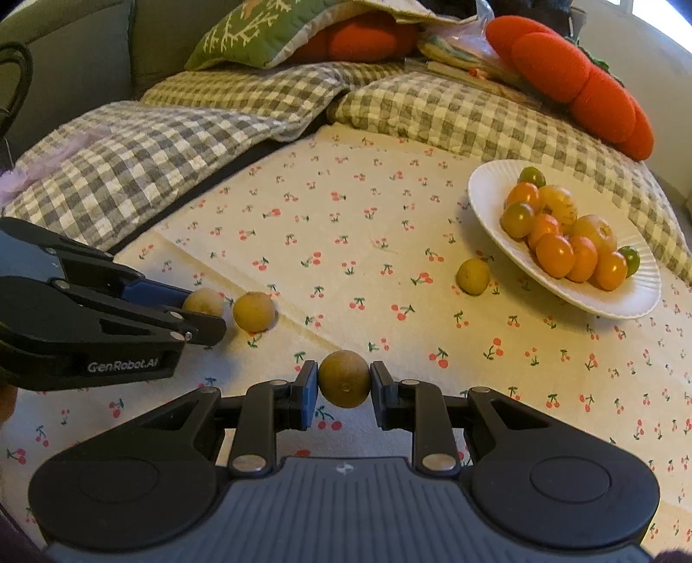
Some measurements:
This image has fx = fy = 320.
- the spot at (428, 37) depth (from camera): 48.4 cm
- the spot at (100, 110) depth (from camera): 44.7 cm
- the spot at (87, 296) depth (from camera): 9.9 cm
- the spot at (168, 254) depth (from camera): 25.9 cm
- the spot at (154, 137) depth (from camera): 29.6 cm
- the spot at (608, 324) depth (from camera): 21.2 cm
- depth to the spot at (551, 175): 28.6 cm
